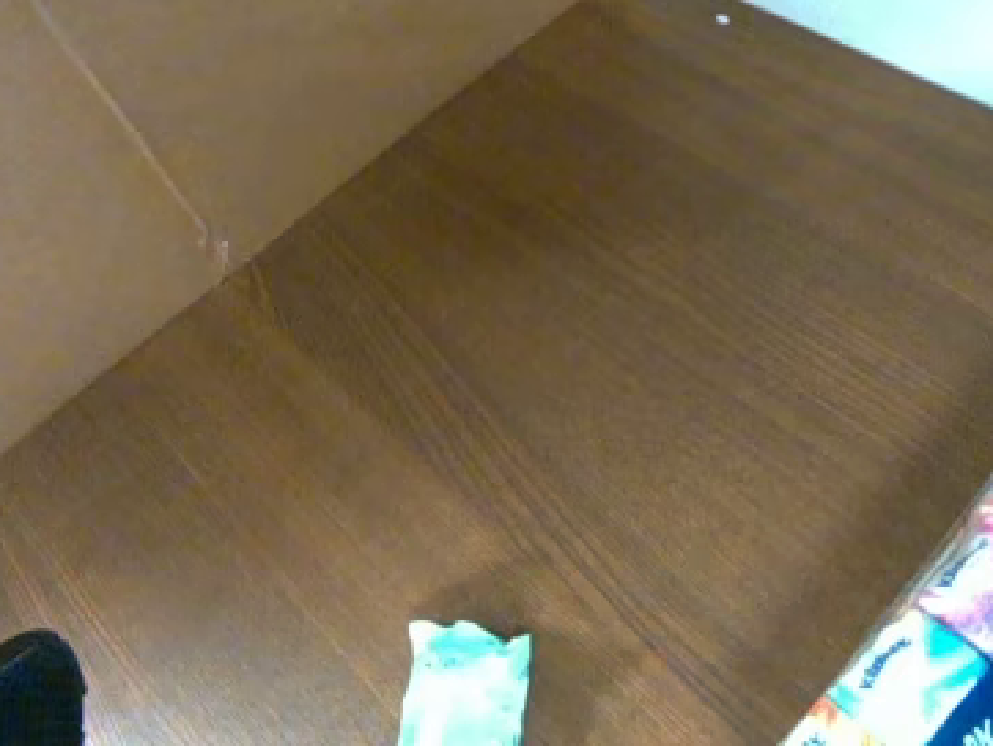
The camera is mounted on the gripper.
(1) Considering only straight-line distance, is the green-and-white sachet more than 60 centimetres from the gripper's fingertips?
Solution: No.
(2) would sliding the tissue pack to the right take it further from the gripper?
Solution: Yes.
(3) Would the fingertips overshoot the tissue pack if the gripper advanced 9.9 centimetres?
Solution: No.
